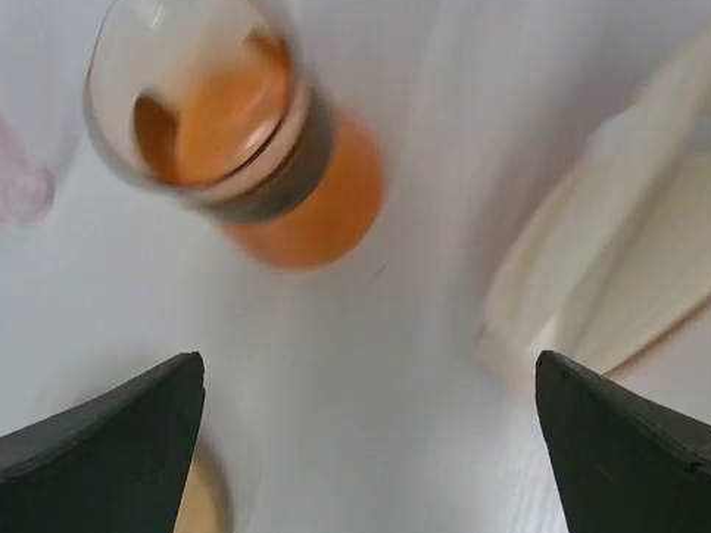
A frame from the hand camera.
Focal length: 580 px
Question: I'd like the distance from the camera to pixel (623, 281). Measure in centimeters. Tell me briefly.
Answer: The depth of pixel (623, 281) is 21.2 cm.

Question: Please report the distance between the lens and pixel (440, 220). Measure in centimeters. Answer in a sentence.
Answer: From the look of it, pixel (440, 220) is 29.1 cm from the camera.

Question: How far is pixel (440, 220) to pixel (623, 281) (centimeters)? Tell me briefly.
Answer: Between pixel (440, 220) and pixel (623, 281), the distance is 10.2 cm.

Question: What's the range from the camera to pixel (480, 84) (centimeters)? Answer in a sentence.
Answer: In this image, the depth of pixel (480, 84) is roughly 29.7 cm.

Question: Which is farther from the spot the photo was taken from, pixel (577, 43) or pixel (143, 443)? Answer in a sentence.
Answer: Checking pixel (577, 43) against pixel (143, 443), the farther from the camera turns out to be pixel (577, 43).

